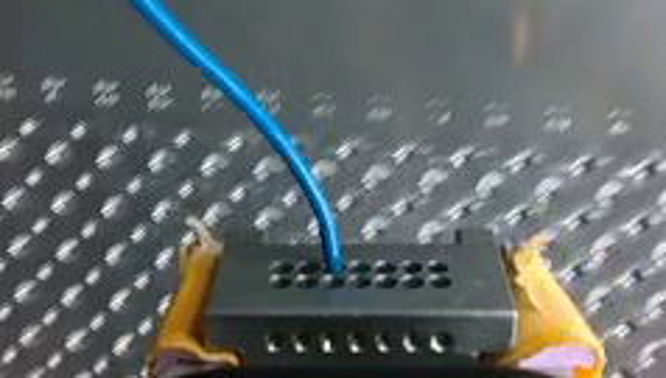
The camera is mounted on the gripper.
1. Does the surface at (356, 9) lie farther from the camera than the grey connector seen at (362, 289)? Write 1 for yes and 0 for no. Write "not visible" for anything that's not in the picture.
1
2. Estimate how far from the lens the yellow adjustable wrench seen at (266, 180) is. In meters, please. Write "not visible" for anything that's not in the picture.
not visible
